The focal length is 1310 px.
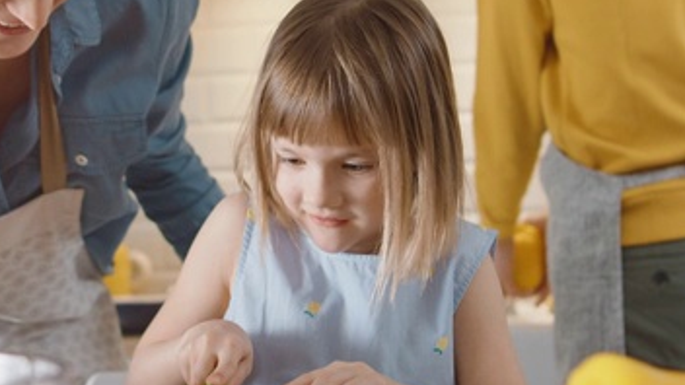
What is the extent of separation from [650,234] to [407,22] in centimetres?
82

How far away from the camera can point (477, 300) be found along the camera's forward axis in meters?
1.52

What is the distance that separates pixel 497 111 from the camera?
231 cm

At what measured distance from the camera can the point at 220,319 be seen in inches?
58.3

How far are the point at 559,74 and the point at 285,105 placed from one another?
1.00 m

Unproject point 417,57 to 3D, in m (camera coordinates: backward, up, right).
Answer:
(-1.45, 0.15, 0.08)

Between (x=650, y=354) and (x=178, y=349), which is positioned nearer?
(x=178, y=349)

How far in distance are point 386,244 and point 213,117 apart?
2177 millimetres

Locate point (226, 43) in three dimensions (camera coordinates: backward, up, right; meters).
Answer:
(-3.58, 0.41, -0.32)

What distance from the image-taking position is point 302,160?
1401mm

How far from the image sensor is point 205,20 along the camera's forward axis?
3580 mm

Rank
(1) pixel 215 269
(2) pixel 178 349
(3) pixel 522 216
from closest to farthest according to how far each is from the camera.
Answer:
(2) pixel 178 349 < (1) pixel 215 269 < (3) pixel 522 216

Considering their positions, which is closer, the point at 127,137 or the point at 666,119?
the point at 127,137

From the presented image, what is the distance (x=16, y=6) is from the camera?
1.27 meters

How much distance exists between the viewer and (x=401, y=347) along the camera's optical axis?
1.50 meters

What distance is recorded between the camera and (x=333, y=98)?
4.53 feet

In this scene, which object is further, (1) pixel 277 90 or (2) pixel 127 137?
(2) pixel 127 137

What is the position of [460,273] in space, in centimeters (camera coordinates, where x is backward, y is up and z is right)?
(-152, -9, 13)

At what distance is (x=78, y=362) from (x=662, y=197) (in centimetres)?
96

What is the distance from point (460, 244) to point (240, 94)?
211cm

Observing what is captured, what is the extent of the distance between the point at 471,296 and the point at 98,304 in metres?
0.59

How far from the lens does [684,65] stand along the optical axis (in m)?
2.17

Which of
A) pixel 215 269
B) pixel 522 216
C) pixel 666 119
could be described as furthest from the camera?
pixel 522 216
